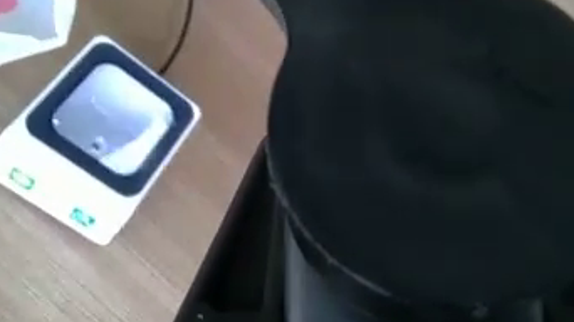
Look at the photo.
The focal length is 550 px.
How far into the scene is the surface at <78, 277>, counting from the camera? The camera is 39.4 cm from the surface at <78, 277>.
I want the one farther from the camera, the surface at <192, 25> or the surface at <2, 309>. Farther: the surface at <192, 25>
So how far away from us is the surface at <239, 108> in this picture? Around 53.6 cm.
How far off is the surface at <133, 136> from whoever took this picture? Its depth is about 38.9 cm.
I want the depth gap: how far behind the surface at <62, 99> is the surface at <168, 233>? By about 7.0 cm.
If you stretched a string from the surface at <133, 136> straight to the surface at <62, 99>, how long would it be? They're about 5.0 cm apart.
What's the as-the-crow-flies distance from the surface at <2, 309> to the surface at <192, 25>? Around 30.3 cm, point to point.
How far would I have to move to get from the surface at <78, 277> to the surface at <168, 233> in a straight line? About 7.6 cm, straight-line.
